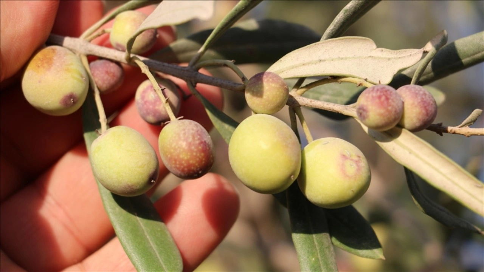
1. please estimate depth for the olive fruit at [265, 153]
About 11.8 cm
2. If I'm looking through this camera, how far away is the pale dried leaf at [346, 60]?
About 13.1 cm
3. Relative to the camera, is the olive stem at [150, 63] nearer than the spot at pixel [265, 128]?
No
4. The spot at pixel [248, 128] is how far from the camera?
About 12.1 cm
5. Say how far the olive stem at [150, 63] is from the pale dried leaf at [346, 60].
About 5.4 cm
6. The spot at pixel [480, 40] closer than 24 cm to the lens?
Yes
